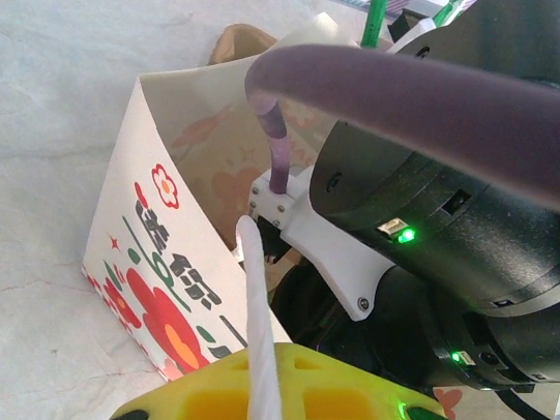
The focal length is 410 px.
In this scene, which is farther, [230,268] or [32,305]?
[32,305]

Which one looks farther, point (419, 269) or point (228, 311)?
point (228, 311)

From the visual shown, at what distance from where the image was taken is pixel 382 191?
0.282 ft

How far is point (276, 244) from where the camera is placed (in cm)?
19.4

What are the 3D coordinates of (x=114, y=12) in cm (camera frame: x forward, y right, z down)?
(47.8, -19.8, -23.5)

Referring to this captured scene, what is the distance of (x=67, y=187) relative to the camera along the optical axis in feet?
1.226

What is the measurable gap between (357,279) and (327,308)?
20mm

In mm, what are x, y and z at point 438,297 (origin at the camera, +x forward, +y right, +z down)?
(151, 59, 32)

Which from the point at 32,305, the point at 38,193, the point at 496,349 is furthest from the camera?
the point at 38,193

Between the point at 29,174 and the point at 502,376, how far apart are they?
0.387 meters

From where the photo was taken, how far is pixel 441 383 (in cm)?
16.4

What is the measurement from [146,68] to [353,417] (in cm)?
47.6

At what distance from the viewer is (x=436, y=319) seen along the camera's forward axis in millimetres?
151

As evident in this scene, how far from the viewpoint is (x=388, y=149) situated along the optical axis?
89 mm

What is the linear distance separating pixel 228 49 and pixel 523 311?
40.8 centimetres

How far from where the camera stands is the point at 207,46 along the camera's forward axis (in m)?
0.529

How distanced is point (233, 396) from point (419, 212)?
0.169 feet

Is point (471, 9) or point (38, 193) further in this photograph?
point (38, 193)

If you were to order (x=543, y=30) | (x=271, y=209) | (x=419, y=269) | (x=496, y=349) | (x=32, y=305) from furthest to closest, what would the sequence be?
1. (x=32, y=305)
2. (x=271, y=209)
3. (x=496, y=349)
4. (x=419, y=269)
5. (x=543, y=30)

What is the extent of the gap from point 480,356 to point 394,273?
4.8 cm

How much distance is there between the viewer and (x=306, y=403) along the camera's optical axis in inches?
2.73

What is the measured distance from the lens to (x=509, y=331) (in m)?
0.127

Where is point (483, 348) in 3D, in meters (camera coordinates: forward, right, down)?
(0.136, 0.068, 0.046)
